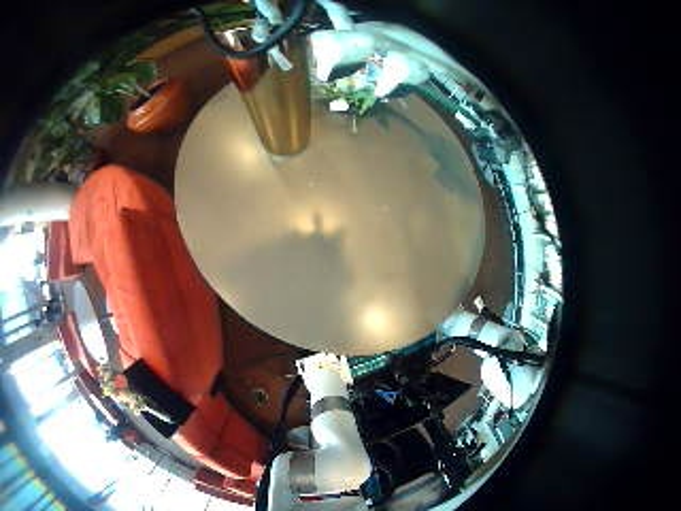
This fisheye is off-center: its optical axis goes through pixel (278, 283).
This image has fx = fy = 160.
Depth of the round table at 341,235 from the viewer, in cm? Use a full sentence.
=> The depth of the round table at 341,235 is 29.2 cm.
Is distance camera to the spot at pixel 224,403 smaller than 96 cm? Reply YES or NO.
=> NO
Which sits in front relative to the camera, the sofa at 150,256 or the spot at pixel 320,205? Use a full sentence.
=> Of the sofa at 150,256 and the spot at pixel 320,205, the lower depth value goes to the spot at pixel 320,205.
Could you estimate how far the spot at pixel 133,267 is from the camera, in cm? Use a full sentence.
=> The distance from the camera to the spot at pixel 133,267 is 51.6 cm.
